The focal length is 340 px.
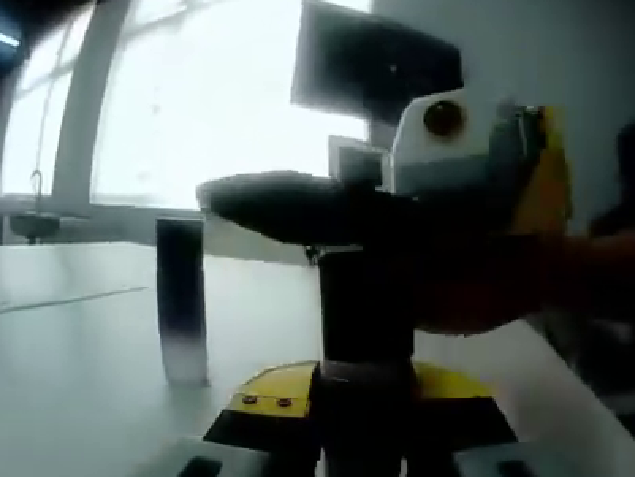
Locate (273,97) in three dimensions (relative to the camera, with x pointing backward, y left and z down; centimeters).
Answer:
(-142.7, 21.1, -63.4)

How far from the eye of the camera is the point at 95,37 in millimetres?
2010

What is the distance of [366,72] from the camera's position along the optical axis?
96.6 cm

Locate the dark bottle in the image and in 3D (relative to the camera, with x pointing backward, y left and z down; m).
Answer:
(361, 377), at (-0.096, -0.013, 0.043)

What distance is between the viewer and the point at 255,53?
1.458 meters

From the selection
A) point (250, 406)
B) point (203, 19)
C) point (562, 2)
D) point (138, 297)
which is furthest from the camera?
point (203, 19)

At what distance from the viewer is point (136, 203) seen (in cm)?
176.7

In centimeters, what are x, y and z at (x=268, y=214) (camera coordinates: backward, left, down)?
(-9.3, 1.4, -0.7)

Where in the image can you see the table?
(7, 377)

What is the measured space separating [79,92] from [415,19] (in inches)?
100.12

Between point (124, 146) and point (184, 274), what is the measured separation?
2.033 metres

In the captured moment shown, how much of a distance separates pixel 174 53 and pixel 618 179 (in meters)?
2.328

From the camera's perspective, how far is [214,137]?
5.076ft

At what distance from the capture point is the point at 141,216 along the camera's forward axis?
1.751m

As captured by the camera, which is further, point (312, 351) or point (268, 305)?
point (268, 305)

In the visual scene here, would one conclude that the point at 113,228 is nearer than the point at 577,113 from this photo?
No

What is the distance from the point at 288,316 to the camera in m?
0.436

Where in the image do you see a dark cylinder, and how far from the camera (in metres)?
[181, 301], 0.225 metres

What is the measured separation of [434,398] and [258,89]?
62.38 inches

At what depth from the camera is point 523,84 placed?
1.025 metres
